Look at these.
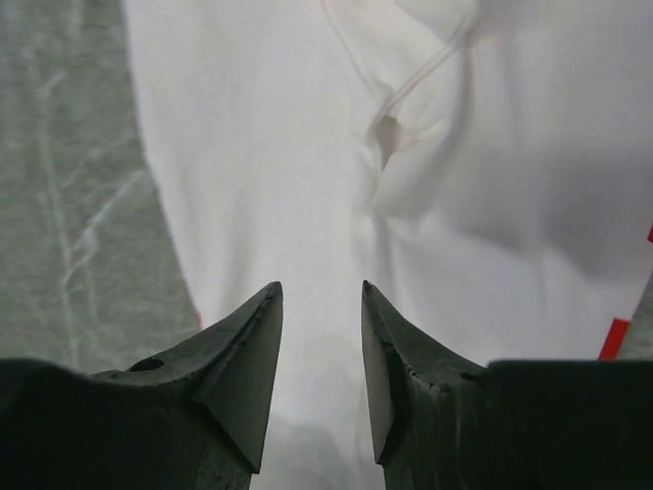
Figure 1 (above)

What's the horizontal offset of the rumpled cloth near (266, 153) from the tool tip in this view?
2.9 centimetres to the left.
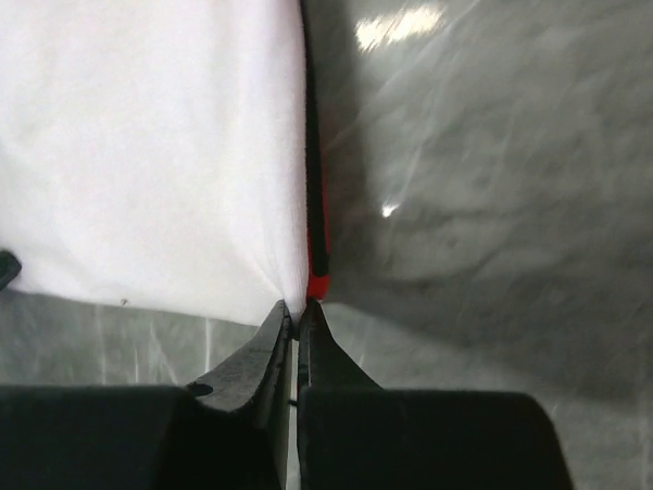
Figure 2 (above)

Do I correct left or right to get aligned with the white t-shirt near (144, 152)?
Left.
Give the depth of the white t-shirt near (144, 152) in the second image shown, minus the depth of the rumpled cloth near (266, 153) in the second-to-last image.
-3.0 centimetres.
